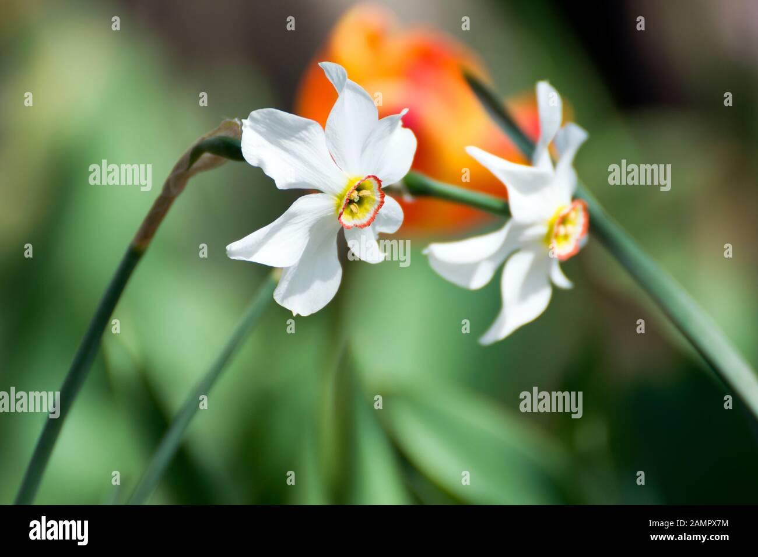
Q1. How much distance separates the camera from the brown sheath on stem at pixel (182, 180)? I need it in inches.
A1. 9.2 inches

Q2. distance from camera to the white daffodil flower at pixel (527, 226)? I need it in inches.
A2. 10.0 inches

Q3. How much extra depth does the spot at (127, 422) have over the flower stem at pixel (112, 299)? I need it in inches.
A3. 5.6 inches

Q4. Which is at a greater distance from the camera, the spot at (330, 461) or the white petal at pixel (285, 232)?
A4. The spot at (330, 461)

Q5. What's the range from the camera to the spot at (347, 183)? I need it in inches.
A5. 9.2 inches

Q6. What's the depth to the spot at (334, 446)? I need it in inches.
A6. 14.0 inches

